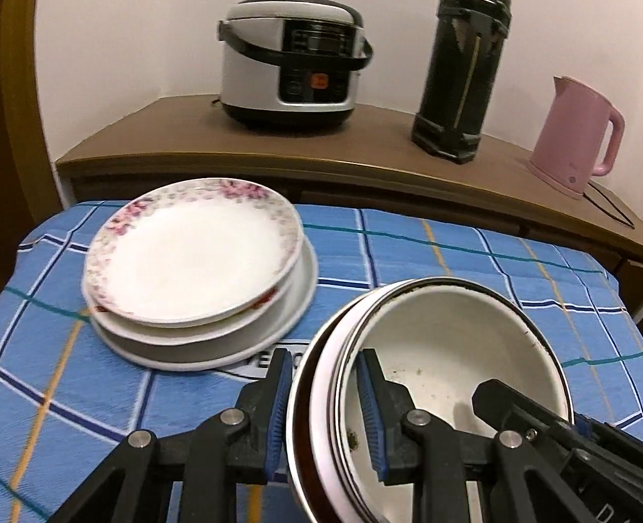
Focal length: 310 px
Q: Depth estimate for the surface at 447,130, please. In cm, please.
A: 39.5 centimetres
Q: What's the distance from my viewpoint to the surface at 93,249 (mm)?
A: 197 millimetres
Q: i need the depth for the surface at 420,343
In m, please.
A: 0.135 metres
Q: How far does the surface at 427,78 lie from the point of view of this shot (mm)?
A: 400 millimetres
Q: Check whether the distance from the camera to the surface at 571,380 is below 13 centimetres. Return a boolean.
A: False
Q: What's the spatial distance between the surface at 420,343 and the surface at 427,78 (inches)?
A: 17.1 inches
